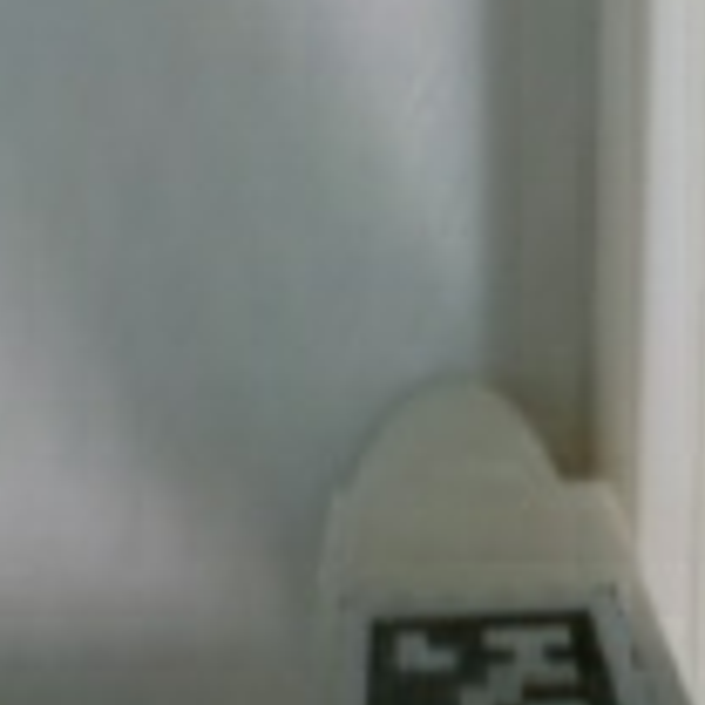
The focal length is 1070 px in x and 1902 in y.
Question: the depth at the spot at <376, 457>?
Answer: 14.1 cm

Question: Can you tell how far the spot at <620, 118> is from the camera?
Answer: 12.6 cm

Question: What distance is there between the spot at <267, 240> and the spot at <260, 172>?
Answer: 0.5 cm

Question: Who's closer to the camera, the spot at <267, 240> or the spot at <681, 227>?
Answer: the spot at <681, 227>

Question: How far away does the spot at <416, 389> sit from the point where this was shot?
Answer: 14.5 cm

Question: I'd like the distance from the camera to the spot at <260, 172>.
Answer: 14.3 cm

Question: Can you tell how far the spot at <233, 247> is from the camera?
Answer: 14.3 cm

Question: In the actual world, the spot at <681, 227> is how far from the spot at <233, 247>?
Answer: 5.8 cm

